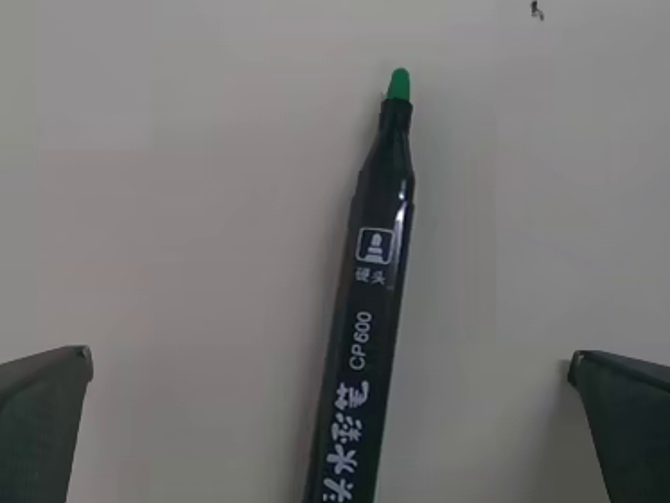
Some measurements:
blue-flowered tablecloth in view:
no
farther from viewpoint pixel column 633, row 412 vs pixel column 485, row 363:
pixel column 485, row 363
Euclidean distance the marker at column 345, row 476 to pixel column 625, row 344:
2.0 inches
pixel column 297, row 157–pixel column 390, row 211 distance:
0.9 inches
